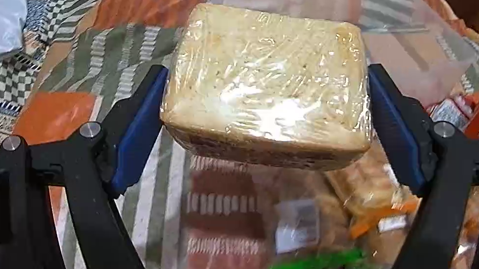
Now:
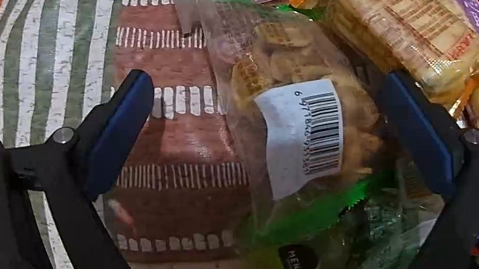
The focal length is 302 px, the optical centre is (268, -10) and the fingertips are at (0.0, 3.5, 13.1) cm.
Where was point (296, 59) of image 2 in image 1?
[301, 188]
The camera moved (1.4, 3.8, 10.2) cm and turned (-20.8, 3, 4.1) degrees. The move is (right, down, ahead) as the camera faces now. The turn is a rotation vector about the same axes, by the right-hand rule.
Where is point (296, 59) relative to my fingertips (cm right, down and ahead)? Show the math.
Match in image 1: (301, 188)
Lens distortion: too large to triangulate
Estimated depth ≈ 11.4 cm
Right of the camera = (x - centre x) × depth / focal length = (296 - 268) × 11.4 / 302 = 1.1 cm
Down from the camera = (y - centre y) × depth / focal length = (59 - (-10)) × 11.4 / 302 = 2.6 cm
Offset = (right, down, depth) - fingertips = (1.1, 2.6, 11.4) - (0.0, 3.5, 13.1) = (1.1, -0.9, -1.7) cm
If I closed now, would that point be between the fingertips? maybe
